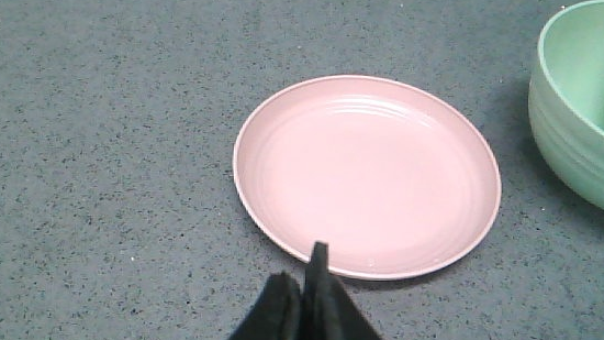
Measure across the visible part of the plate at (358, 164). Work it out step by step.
Real size ≈ 19.3 cm
Edge pixels: (238, 134), (493, 220)
Size in the image = √((493 − 238)² + (220 − 134)²) = 269 px
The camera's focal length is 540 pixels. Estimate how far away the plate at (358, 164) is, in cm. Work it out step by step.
Distance = focal length × real size / size in the image = 540 × 19.3 / 269 = 38.7 cm
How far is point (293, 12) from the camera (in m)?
0.561
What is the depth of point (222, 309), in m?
0.345
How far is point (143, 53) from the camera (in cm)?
50.3
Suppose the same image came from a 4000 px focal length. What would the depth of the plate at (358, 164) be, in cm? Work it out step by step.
Distance = focal length × real size / size in the image = 4000 × 19.3 / 269 = 287.0 cm
